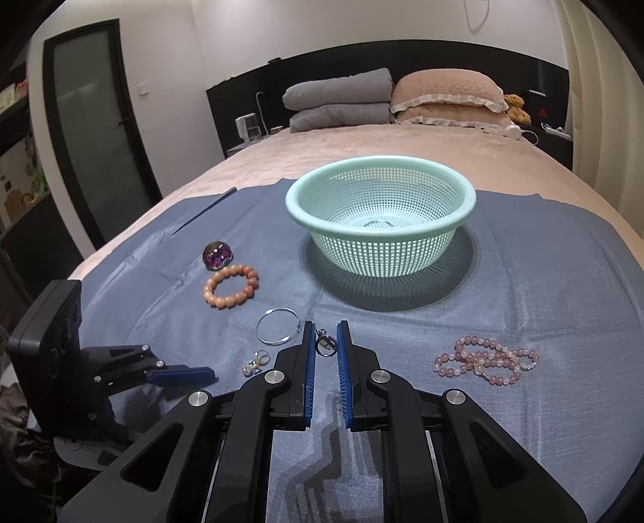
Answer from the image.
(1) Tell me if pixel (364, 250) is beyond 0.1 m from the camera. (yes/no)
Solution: Yes.
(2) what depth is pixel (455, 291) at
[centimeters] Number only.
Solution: 21.0
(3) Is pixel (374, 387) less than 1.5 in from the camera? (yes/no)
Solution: No.
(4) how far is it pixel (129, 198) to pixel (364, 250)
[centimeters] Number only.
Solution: 179.0
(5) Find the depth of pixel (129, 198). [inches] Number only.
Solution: 50.3
